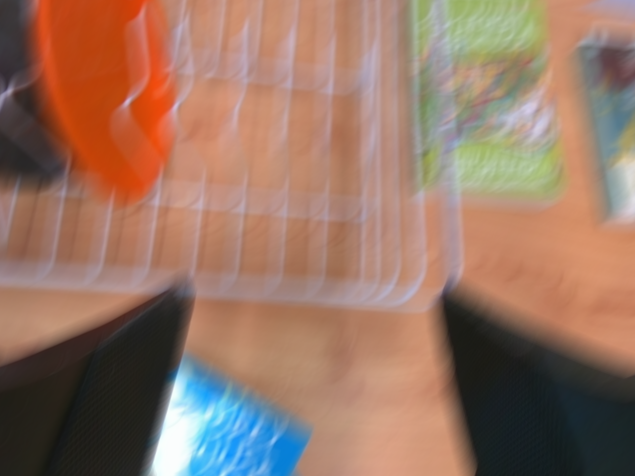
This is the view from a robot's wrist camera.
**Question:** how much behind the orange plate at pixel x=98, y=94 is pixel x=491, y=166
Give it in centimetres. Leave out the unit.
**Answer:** 12.3

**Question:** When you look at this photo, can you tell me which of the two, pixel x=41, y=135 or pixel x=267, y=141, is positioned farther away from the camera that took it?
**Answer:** pixel x=267, y=141

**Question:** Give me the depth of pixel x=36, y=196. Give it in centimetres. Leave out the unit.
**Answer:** 30.5

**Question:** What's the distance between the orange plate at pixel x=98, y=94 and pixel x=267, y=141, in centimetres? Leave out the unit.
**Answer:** 14.1

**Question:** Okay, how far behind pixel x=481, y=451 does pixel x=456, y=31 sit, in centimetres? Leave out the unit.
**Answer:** 28.6

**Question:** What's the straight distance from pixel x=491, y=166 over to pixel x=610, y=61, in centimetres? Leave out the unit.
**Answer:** 19.8

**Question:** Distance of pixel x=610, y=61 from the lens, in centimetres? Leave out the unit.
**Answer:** 43.1

